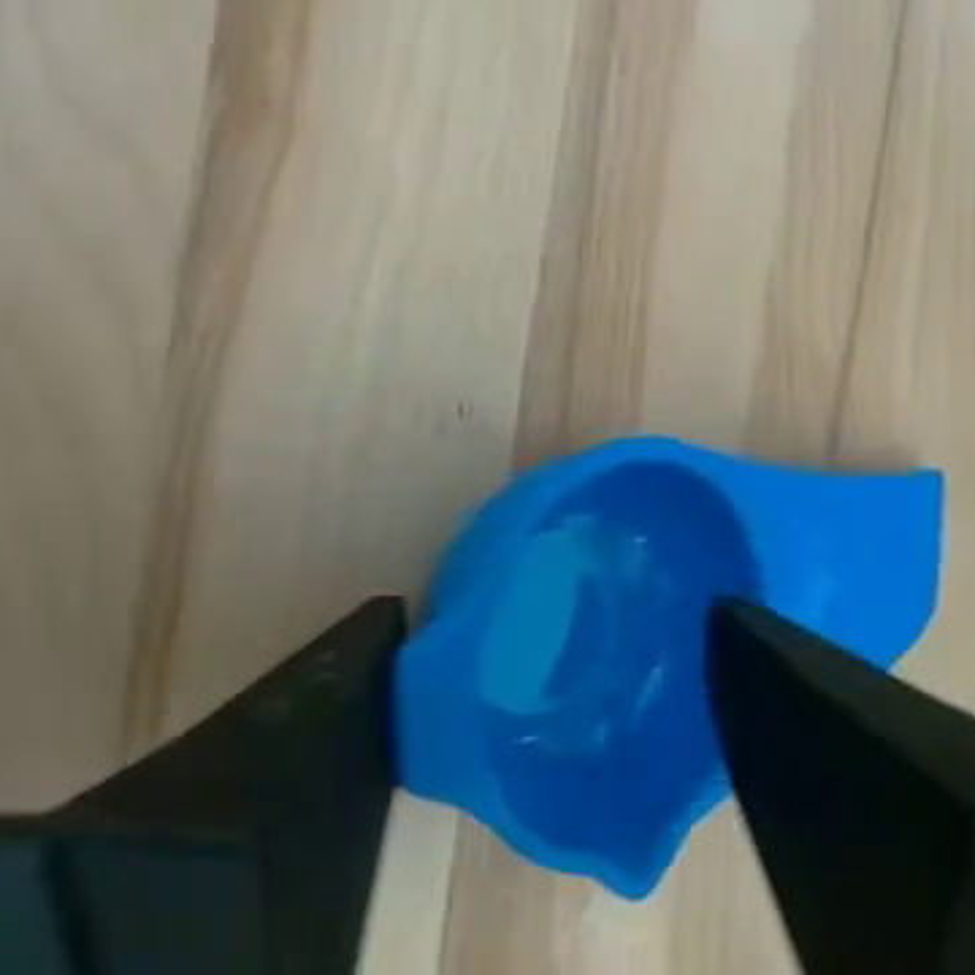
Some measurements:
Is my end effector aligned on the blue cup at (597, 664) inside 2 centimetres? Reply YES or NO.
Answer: YES
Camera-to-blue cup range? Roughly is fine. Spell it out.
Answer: twelve centimetres
